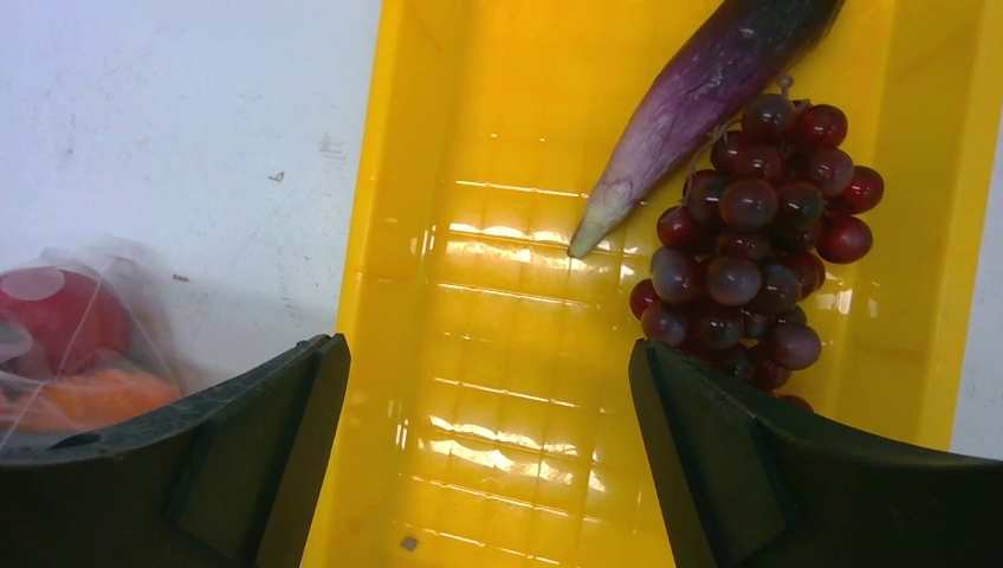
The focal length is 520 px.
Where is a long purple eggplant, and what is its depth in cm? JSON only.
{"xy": [757, 34], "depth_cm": 21.7}
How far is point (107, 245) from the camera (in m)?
0.34
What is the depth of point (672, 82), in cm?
23.0
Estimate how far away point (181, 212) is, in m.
0.32
